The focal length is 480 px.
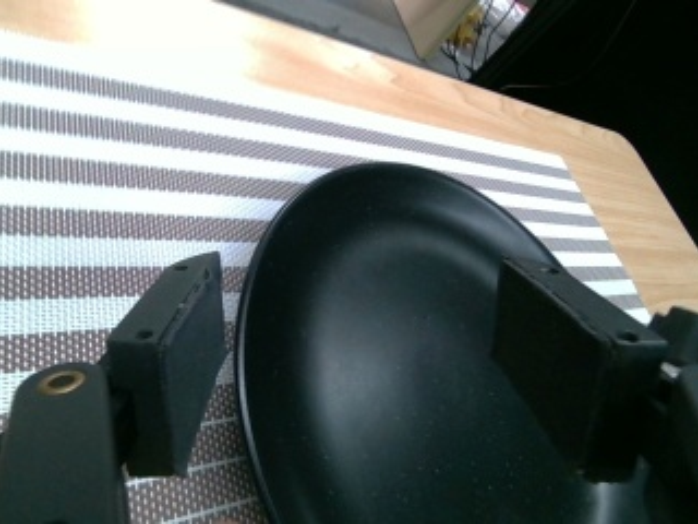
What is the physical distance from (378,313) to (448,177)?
3.26 inches

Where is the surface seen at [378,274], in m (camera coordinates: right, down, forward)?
(0.013, 0.005, 0.216)

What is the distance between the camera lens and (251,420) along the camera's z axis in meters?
0.135

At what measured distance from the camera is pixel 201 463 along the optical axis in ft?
0.482

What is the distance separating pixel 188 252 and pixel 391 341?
93 millimetres

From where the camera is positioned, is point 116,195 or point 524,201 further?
point 524,201

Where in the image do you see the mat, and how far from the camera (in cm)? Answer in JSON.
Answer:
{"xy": [20, 184], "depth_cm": 15.5}

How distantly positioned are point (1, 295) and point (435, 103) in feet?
0.941

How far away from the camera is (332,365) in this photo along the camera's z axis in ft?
0.608

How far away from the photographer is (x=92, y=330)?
14.7 centimetres

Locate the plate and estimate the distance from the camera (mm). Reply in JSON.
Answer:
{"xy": [380, 328], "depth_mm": 207}

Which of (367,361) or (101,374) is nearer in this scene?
(101,374)

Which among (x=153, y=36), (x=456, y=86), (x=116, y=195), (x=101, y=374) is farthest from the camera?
(x=456, y=86)

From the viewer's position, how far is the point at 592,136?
46.9cm

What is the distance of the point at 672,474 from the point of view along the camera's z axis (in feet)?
0.214

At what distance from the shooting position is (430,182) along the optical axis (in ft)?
0.783

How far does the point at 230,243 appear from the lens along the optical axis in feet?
0.625

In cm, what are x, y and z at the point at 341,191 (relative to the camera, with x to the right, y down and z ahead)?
(-0.4, -3.0, 20.3)

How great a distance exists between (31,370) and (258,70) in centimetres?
18.4
